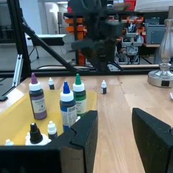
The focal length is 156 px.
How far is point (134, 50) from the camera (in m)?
2.197
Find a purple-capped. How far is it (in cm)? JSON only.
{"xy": [37, 100], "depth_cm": 38.0}
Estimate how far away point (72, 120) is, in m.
0.334
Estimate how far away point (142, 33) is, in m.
2.197
